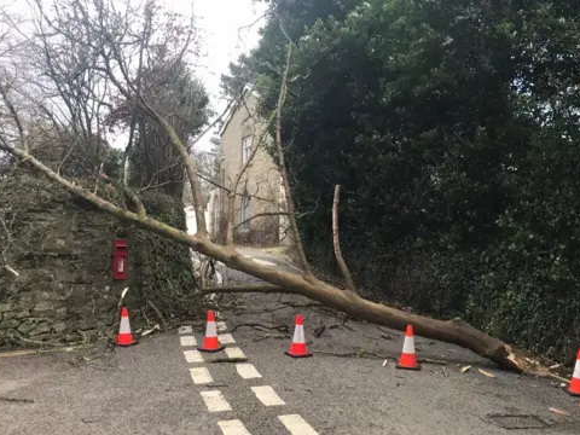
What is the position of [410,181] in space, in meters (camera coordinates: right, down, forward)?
(2.30, -0.68, 10.36)

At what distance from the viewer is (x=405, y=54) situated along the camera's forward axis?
9.53 m

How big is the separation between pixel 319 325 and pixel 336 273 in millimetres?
4916

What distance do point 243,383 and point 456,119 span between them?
20.7 ft

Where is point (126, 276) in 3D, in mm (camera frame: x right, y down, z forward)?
(-2498, 893, 8114)

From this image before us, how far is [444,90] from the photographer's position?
30.8ft

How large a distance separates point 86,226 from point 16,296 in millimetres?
1371

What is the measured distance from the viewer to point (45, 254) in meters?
7.51

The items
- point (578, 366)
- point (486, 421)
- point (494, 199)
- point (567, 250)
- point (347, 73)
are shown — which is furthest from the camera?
point (347, 73)

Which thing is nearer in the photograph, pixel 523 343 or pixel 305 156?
pixel 523 343

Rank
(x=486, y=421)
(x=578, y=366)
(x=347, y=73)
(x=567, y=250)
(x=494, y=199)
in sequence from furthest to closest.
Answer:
(x=347, y=73) > (x=494, y=199) > (x=567, y=250) > (x=578, y=366) > (x=486, y=421)

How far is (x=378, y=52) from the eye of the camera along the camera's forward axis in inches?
410

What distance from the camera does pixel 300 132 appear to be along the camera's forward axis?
12472mm

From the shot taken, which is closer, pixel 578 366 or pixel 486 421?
pixel 486 421

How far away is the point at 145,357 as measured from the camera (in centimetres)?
670

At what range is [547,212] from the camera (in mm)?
7166

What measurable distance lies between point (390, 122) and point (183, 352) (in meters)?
6.22

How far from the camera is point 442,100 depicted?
32.0 feet

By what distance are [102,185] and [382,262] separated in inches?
233

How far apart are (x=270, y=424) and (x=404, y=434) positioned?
1094mm

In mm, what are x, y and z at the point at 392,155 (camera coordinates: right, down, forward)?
(1934, -1182, 10244)

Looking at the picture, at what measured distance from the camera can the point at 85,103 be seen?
1008 cm

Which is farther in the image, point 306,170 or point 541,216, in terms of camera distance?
point 306,170
